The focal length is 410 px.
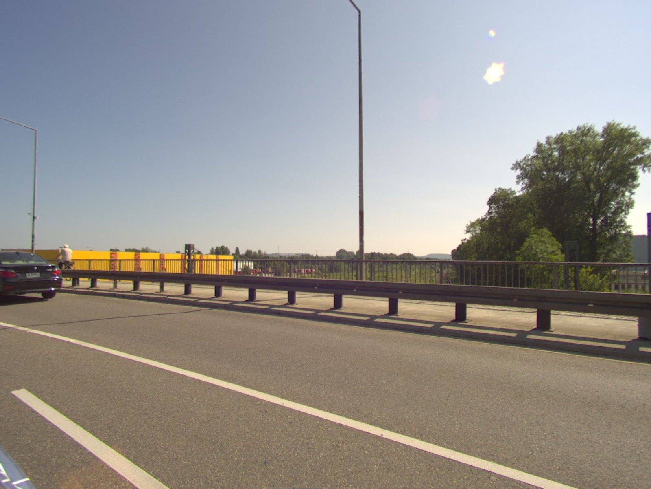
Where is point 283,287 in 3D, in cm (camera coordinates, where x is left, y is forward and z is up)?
(97, 937, -96)

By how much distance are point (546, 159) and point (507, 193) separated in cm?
1044

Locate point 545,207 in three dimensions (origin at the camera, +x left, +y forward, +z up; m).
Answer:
(-42.13, 79.49, 6.86)

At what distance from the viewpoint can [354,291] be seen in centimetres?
828

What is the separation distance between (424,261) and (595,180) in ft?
276

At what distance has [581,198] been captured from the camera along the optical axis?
7800 cm

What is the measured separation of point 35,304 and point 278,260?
722 centimetres

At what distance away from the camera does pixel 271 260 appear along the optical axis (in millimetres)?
13551

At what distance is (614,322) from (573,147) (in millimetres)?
84106

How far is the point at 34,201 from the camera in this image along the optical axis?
75.5ft

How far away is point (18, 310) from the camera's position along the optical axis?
10.2 m

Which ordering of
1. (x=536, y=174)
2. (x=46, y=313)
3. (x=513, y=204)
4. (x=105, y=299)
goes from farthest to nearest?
(x=536, y=174) → (x=513, y=204) → (x=105, y=299) → (x=46, y=313)

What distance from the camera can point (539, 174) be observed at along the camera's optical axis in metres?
80.1

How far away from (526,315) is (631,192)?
305ft

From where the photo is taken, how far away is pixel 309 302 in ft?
33.0

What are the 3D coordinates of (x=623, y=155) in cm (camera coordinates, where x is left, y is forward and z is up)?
(-5595, 7859, 1622)

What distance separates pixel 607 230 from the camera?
8019 cm

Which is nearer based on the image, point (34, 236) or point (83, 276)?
point (83, 276)

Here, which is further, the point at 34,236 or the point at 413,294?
the point at 34,236

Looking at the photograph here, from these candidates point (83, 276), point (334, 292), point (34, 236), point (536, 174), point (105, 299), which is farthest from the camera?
point (536, 174)

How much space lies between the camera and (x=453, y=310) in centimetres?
877

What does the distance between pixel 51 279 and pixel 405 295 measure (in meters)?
9.05
